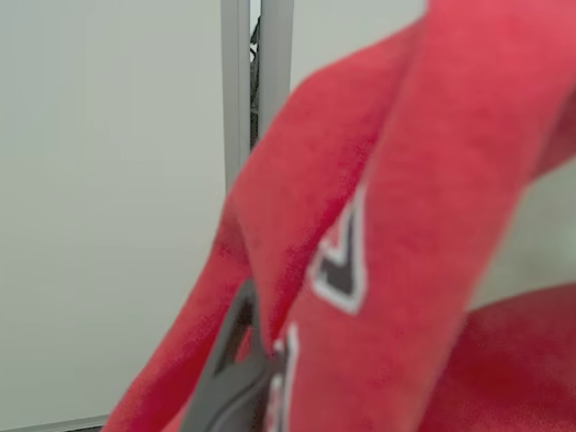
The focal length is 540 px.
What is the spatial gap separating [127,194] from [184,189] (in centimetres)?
6.8

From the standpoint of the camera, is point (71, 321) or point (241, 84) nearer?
point (241, 84)

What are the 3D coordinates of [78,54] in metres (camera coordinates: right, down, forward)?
(-0.219, -0.168, 0.569)

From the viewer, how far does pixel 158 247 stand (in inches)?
27.13

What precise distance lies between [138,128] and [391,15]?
31.1 centimetres

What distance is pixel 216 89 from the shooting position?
2.041 feet

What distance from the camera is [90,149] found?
61.5 centimetres

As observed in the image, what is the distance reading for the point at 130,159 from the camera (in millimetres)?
631

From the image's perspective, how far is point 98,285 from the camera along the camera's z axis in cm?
68.9

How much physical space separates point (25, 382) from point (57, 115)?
15.18 inches

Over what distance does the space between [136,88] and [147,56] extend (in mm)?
36

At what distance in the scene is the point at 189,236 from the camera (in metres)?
0.69

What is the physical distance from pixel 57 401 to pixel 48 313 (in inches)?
6.31

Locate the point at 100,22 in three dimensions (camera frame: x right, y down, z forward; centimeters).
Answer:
(-19.3, -19.8, 56.2)

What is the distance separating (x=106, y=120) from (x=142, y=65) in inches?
2.86

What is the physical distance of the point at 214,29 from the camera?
594 mm

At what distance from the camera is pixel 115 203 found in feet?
2.13

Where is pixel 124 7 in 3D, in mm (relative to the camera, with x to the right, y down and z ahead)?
(-168, -213, 562)

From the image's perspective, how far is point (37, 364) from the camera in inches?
28.24
